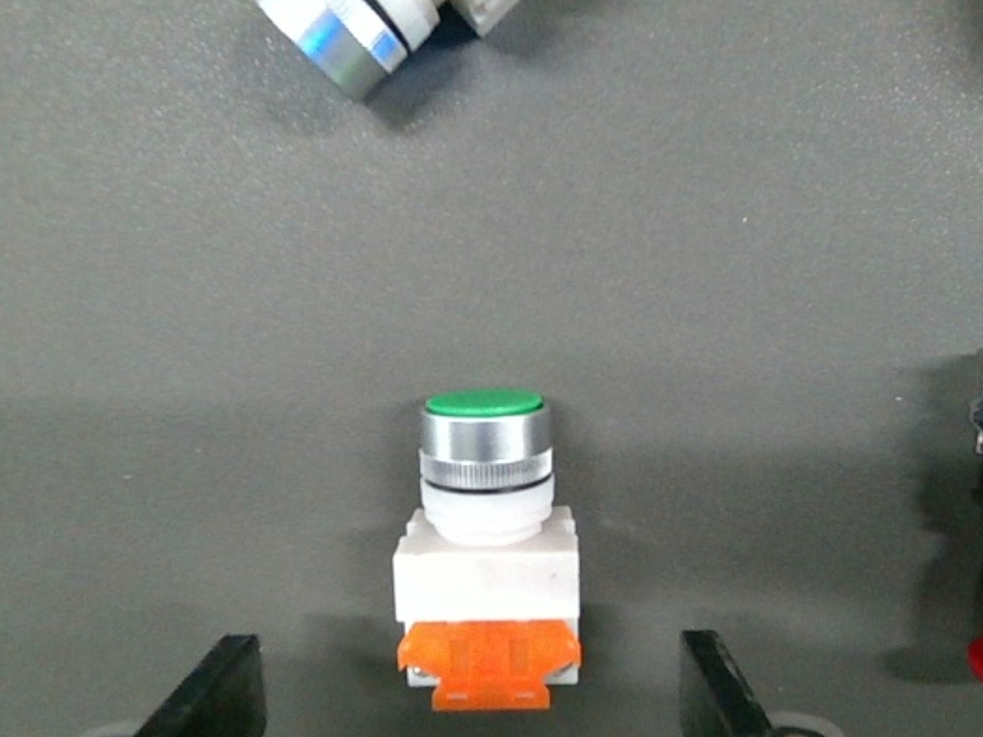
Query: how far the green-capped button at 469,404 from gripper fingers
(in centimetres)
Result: 6.5 cm
